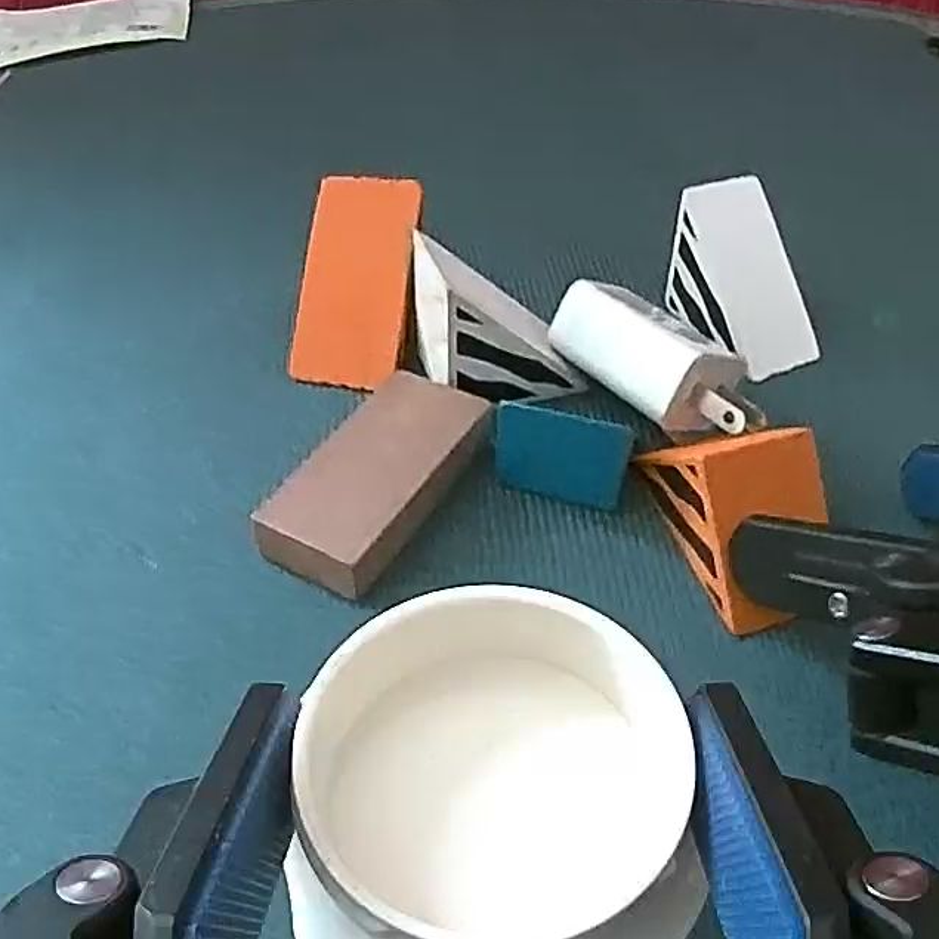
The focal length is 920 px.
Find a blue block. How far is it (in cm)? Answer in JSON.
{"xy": [549, 450], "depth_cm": 21.0}
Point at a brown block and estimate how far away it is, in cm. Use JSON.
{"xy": [334, 524], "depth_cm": 19.1}
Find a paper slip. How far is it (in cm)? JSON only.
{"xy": [15, 37], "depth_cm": 46.2}
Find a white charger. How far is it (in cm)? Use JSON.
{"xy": [630, 343], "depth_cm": 22.6}
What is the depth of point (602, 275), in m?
0.290
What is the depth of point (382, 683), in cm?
11.9
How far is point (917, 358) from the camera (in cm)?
26.8
